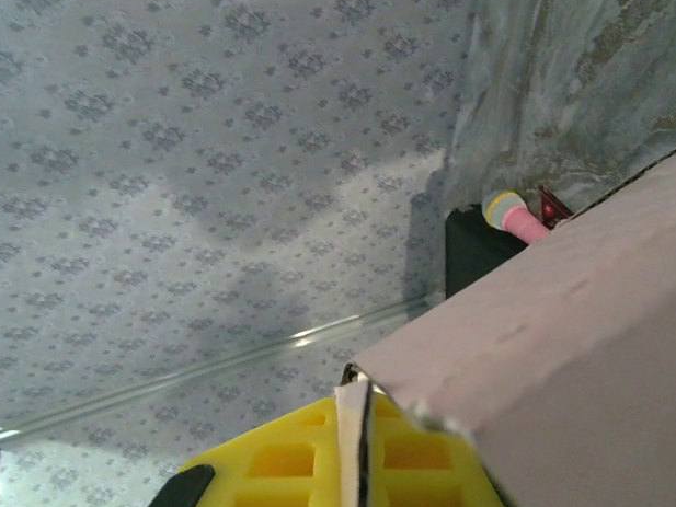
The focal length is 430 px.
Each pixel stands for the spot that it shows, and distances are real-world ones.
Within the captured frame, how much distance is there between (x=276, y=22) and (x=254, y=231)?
0.327 m

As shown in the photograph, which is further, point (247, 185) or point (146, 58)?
point (247, 185)

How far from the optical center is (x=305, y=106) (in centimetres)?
58.3

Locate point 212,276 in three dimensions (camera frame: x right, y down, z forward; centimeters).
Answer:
(-22.2, 4.1, 75.7)

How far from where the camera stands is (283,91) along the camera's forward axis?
1.829 feet

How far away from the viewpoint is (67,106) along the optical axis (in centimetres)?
48.5

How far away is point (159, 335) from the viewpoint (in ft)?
2.699

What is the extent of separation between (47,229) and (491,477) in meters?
0.675

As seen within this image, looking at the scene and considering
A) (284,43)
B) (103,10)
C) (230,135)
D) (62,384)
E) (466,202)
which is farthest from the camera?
(62,384)

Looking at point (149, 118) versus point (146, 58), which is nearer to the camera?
point (146, 58)

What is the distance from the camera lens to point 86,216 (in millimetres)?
590

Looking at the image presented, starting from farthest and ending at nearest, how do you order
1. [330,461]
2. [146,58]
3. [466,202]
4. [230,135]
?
[466,202], [230,135], [146,58], [330,461]

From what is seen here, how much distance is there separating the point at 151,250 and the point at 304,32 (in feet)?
1.293

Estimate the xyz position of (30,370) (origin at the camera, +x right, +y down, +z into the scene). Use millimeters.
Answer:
(-556, 212, 770)

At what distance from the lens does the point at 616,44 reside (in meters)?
0.378

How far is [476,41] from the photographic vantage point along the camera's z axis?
56.4 centimetres

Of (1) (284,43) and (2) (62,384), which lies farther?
(2) (62,384)

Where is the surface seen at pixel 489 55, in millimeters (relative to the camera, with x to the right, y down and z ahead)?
(195, -256, 548)

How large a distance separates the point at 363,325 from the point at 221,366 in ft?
1.077

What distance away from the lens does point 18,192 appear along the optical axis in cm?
53.5

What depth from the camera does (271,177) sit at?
2.127 feet

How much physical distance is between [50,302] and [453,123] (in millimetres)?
702

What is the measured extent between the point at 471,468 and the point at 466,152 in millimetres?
658
